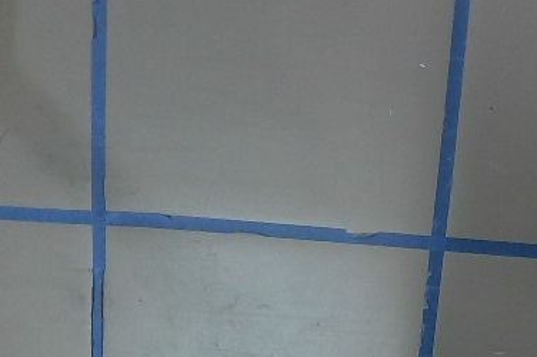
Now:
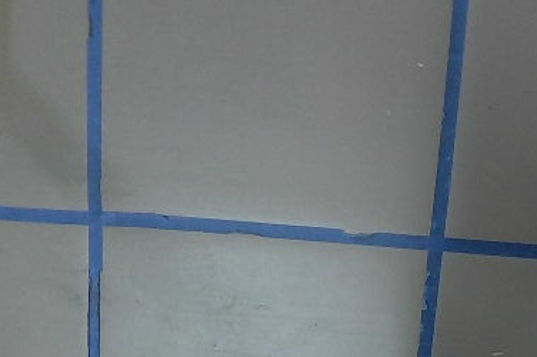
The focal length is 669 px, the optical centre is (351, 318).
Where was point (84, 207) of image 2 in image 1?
[88, 207]
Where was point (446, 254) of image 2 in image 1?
[447, 254]
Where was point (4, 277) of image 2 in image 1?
[8, 277]
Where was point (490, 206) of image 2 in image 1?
[491, 206]
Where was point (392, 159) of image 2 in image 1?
[394, 159]
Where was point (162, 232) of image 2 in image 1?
[165, 231]
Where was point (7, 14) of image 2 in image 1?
[13, 16]
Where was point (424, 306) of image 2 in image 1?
[426, 305]
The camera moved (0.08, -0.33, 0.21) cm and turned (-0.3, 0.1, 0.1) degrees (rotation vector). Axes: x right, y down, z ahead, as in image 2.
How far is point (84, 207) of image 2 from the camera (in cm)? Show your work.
Same point in image 1: (88, 207)
Lens distortion: small
With the camera's turn undone = (88, 207) rotated by (0.3, -0.1, -0.1) degrees = (86, 204)
Disparity in y = 204 - 207 = -3 px, too small to triangulate
Depth by eye ≈ 46.6 cm
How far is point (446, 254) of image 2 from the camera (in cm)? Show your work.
Same point in image 1: (447, 254)
Lens distortion: small
With the camera's turn undone = (447, 254) rotated by (0.3, -0.1, -0.1) degrees = (446, 250)
Disparity in y = 250 - 254 = -4 px, too small to triangulate
Depth by eye ≈ 45.7 cm
